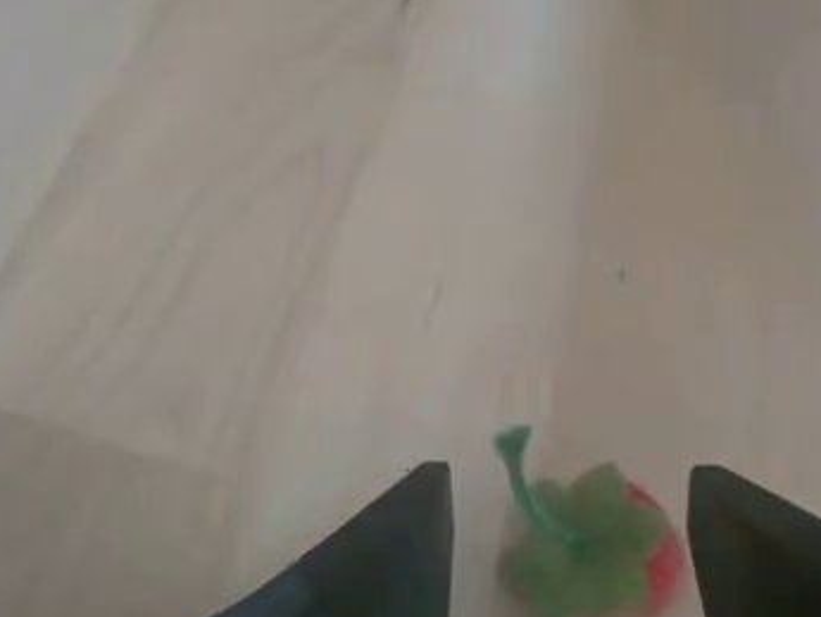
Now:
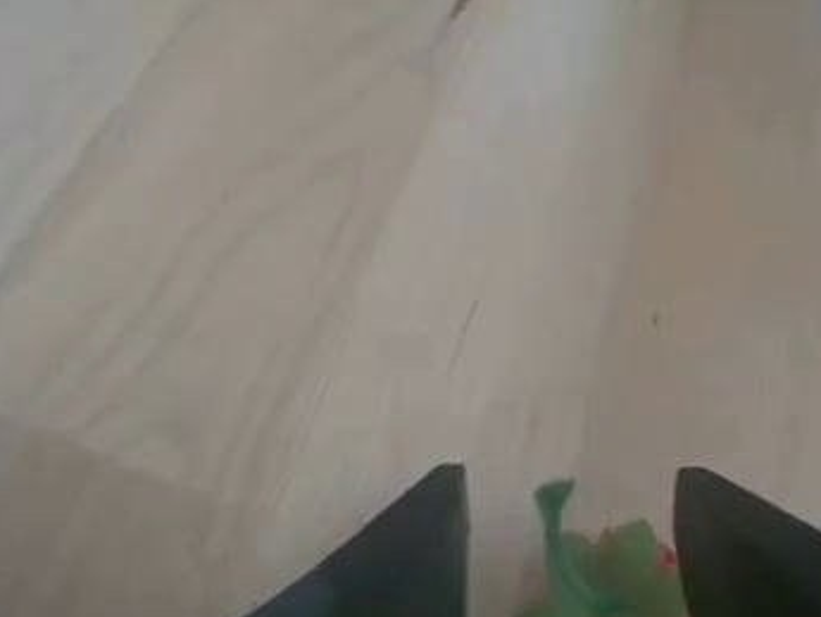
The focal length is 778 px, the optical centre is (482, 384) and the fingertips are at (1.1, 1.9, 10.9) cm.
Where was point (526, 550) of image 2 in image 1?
[504, 505]
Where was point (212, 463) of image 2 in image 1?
[210, 441]
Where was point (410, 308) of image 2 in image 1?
[382, 285]
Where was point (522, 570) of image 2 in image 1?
[502, 525]
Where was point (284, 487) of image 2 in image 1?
[279, 458]
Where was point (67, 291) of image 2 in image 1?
[61, 295]
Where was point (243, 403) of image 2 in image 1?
[233, 384]
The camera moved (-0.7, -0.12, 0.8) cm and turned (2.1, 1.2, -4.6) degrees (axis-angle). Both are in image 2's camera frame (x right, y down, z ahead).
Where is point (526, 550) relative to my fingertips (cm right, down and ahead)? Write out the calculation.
In image 1: (504, 505)
Lens distortion: small
With the camera's turn undone = (504, 505) rotated by (-2.1, -1.2, 4.6) degrees = (477, 535)
Parallax in x = 477 - 526 = -49 px
Pixels from centre = 477 - 482 = -5 px
Depth = (focal length × move right - pixels from centre × move ahead) / parallax = (778 × (-0.7) - (-5) × 0.8) / (-49) = (-544.6 - (-4)) / (-49) = -540.6 / (-49) = 11.0 cm
Right of the camera = (x - centre x) × depth / focal length = (526 - 482) × 11.0 / 778 = 0.6 cm
Down from the camera = (y - centre y) × depth / focal length = (550 - 384) × 11.0 / 778 = 2.3 cm
From the fingertips = (right, down, depth) - fingertips = (0.6, 2.3, 11.0) - (1.1, 1.9, 10.9) = (-0.5, 0.4, 0.1) cm
If I closed now, would that point be between the fingertips? yes
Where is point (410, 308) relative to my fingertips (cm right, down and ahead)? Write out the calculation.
In image 1: (382, 285)
Lens distortion: small
With the camera's turn undone = (382, 285) rotated by (-2.1, -1.2, 4.6) degrees = (373, 305)
Parallax in x = 373 - 410 = -37 px
Pixels from centre = 373 - 482 = -109 px
Depth = (focal length × move right - pixels from centre × move ahead) / parallax = (778 × (-0.7) - (-109) × 0.8) / (-37) = (-544.6 - (-87.2)) / (-37) = -457.4 / (-37) = 12.4 cm
Right of the camera = (x - centre x) × depth / focal length = (410 - 482) × 12.4 / 778 = -1.1 cm
Down from the camera = (y - centre y) × depth / focal length = (308 - 384) × 12.4 / 778 = -1.2 cm
From the fingertips = (right, down, depth) - fingertips = (-1.1, -1.2, 12.4) - (1.1, 1.9, 10.9) = (-2.2, -3.1, 1.5) cm
If I closed now, would that point be between the fingertips? no
